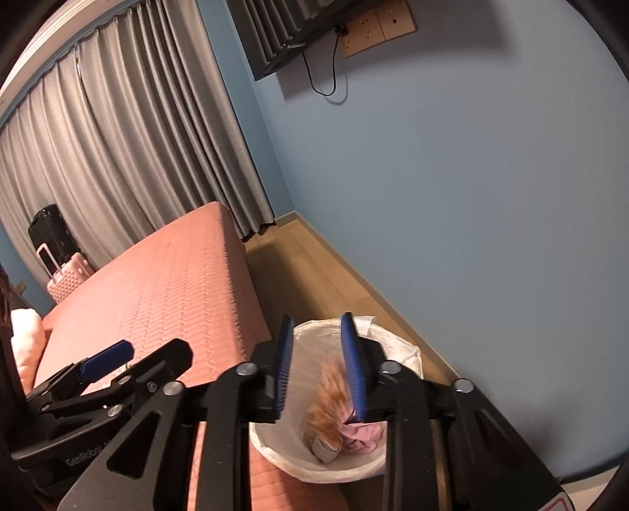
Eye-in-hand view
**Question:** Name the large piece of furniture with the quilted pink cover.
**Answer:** a bed

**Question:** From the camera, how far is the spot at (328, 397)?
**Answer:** 456 mm.

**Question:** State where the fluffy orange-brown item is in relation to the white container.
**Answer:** The fluffy orange-brown item is in the white container.

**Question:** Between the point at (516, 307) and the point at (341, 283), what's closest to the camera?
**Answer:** The point at (516, 307).

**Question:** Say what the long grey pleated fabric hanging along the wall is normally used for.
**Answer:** covering a window

